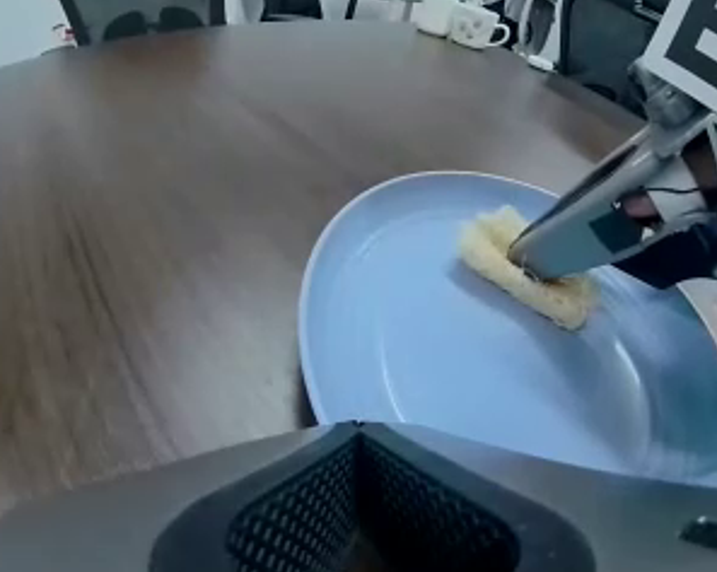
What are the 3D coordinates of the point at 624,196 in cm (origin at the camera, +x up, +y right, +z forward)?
(3.8, 11.9, 14.0)

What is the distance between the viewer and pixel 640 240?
5.68 inches

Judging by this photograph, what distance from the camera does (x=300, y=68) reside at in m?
0.442

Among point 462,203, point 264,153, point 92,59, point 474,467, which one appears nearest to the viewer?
point 474,467

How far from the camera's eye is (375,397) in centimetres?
16.0

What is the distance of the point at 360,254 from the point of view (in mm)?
204

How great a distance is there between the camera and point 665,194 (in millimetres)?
128

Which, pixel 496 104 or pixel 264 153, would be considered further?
pixel 496 104

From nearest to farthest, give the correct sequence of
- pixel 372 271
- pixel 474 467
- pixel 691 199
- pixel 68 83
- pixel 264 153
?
pixel 474 467, pixel 691 199, pixel 372 271, pixel 264 153, pixel 68 83

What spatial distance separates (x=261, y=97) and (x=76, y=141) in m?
0.192

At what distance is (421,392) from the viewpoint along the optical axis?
16.6 cm

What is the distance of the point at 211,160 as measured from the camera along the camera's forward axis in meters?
0.265

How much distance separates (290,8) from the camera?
2011 millimetres

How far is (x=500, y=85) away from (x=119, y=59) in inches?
24.44

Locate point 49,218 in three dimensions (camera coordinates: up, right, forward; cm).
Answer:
(4.0, -20.3, 19.5)

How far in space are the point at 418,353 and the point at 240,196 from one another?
0.526 ft

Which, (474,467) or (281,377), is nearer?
(474,467)

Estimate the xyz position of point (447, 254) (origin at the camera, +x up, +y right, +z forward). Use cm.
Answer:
(2.0, 5.7, 22.9)

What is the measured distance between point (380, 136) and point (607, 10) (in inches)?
38.23

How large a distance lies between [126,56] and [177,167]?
1.076 feet

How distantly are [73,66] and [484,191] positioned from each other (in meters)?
0.531

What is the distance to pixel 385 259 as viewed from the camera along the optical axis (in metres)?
0.211

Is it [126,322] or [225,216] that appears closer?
[126,322]
